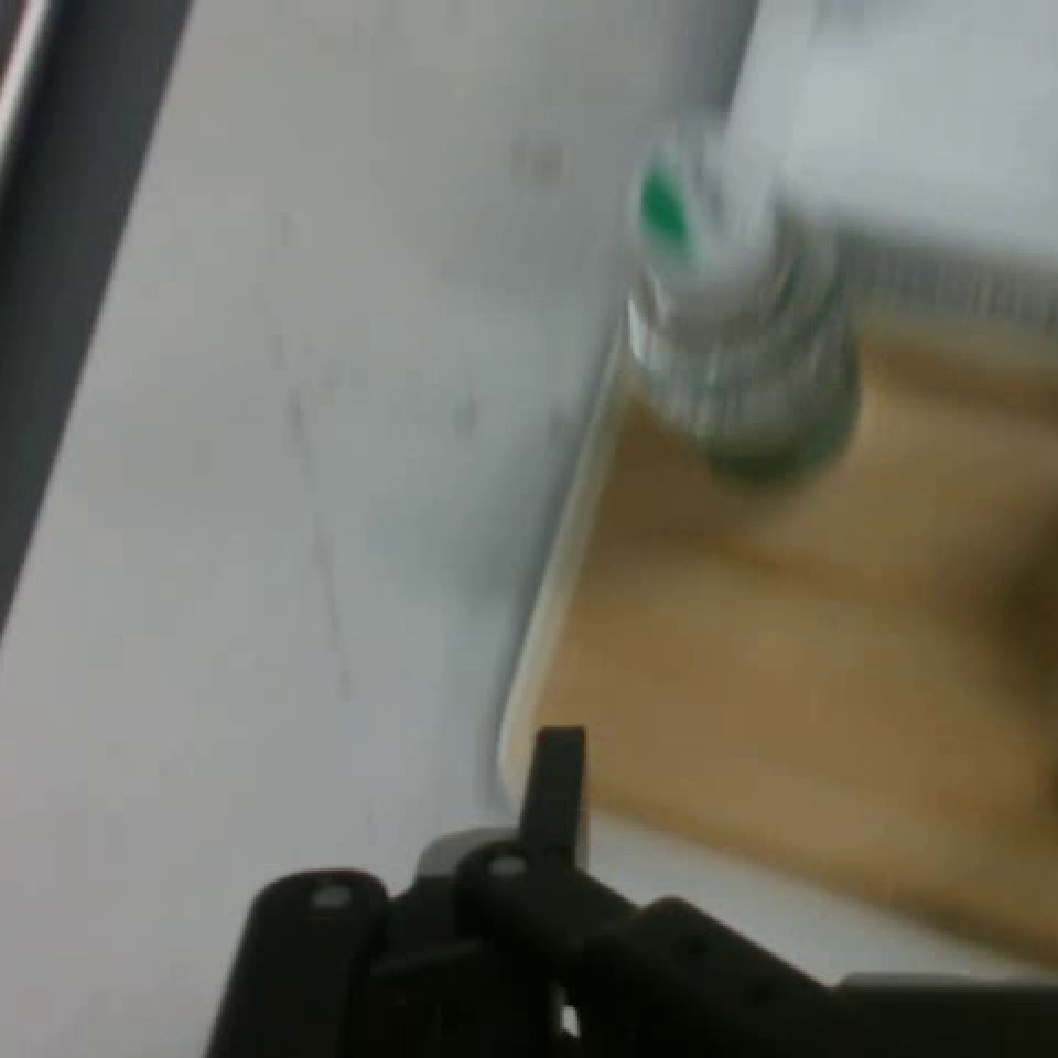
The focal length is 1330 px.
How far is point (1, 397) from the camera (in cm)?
52.1
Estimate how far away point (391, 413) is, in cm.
48.8
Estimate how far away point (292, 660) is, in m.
0.483
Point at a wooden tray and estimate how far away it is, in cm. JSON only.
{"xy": [856, 677], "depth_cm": 44.0}
